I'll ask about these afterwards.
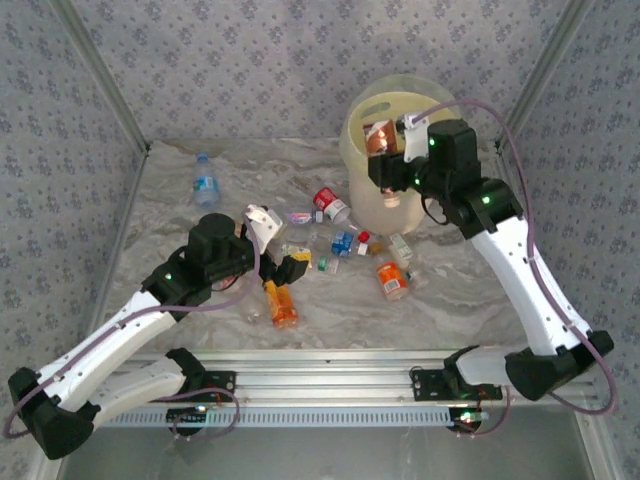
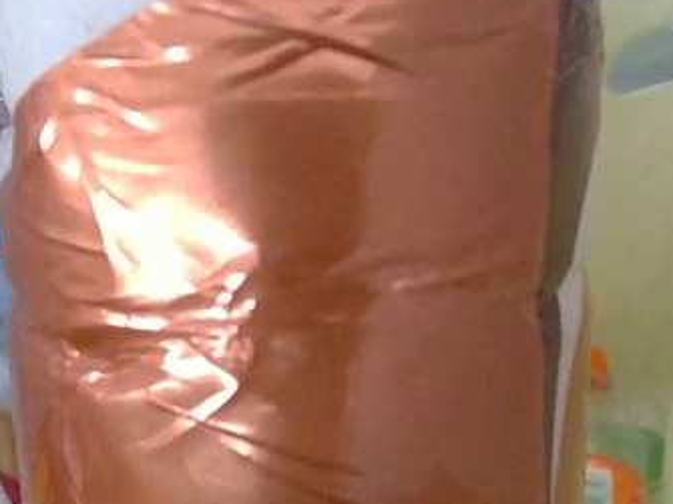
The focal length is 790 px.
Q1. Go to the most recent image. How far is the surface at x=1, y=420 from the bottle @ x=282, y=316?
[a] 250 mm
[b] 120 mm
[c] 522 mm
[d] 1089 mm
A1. c

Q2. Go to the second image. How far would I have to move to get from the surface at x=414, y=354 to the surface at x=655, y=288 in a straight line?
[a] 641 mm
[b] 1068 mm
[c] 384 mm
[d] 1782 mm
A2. c

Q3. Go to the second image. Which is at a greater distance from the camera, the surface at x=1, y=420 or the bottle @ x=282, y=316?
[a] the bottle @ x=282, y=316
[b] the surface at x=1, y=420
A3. b

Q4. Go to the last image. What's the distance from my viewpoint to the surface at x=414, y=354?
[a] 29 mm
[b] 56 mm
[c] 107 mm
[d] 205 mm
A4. b

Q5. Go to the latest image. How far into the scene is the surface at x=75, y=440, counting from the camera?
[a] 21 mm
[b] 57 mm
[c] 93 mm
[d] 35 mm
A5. b

